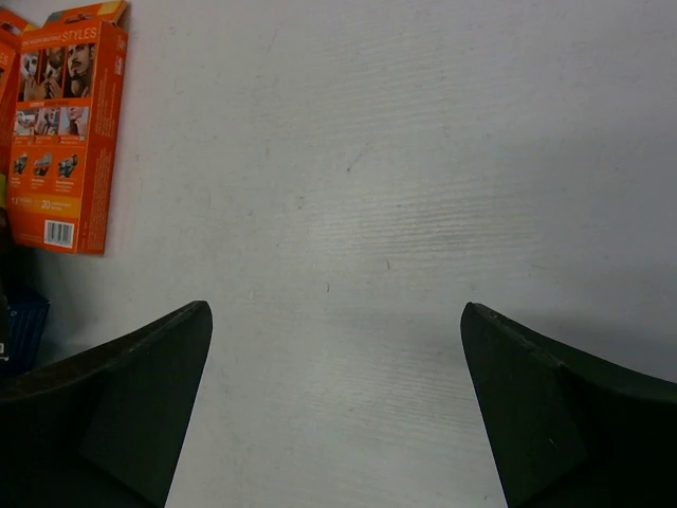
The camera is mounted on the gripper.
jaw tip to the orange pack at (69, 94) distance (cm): 29
